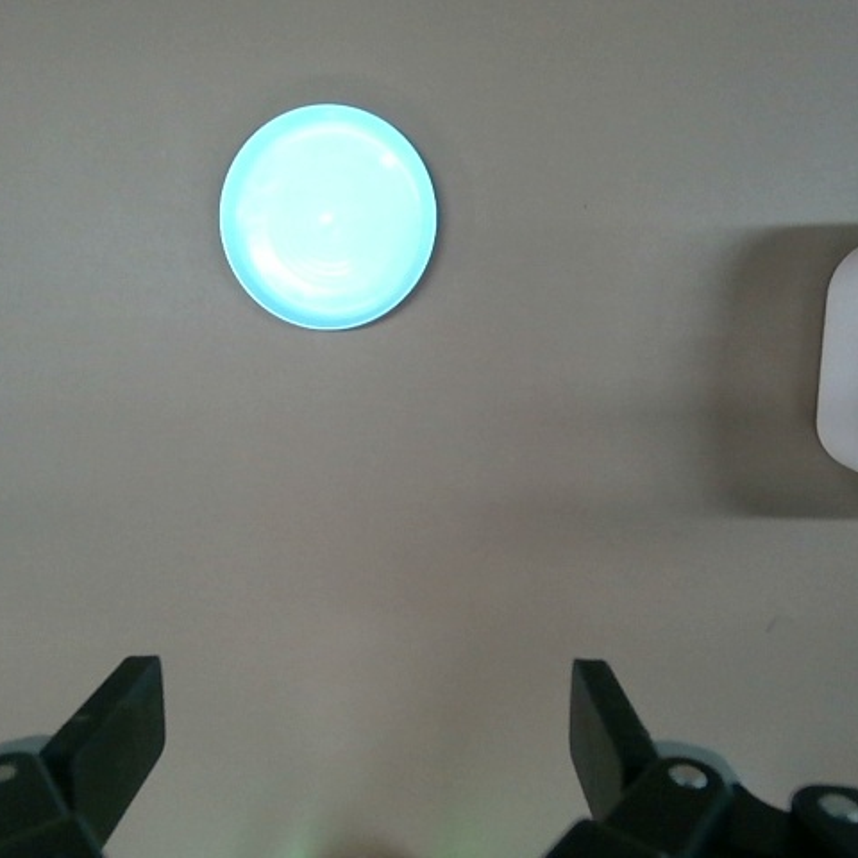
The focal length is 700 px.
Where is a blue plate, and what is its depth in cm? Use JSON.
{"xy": [326, 195], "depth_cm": 59.6}
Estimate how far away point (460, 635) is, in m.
0.658
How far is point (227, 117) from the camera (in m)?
0.595
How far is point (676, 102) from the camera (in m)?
0.575
